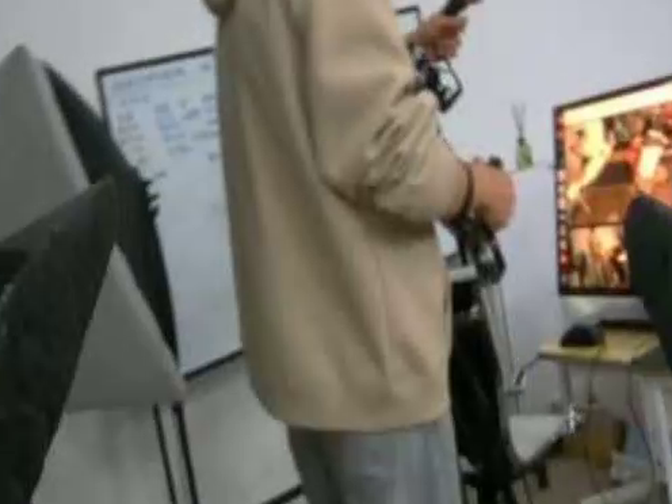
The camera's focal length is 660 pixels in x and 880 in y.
Roughly how far is the surface at (x=426, y=249) from the surface at (x=67, y=125) in the actual scene?
a. 41.3 cm
b. 77.8 cm
b.
How far is the surface at (x=426, y=249) from where the picture was taken?
a. 109.6 cm
b. 213.5 cm
c. 415.9 cm
d. 56.2 cm
a.
Estimate the distance between the camera and the surface at (x=466, y=191).
a. 65.8 cm
b. 105.4 cm
c. 168.7 cm
b.
Give me the depth of the surface at (x=270, y=351).
a. 196.2 cm
b. 112.0 cm
c. 36.5 cm
d. 64.0 cm
b.
Measure how far the surface at (x=138, y=497) and the surface at (x=466, y=191) are from each other.
a. 133.1 cm
b. 204.4 cm
b.
Let me know the depth of the surface at (x=138, y=497).
a. 385.9 cm
b. 264.0 cm
b.
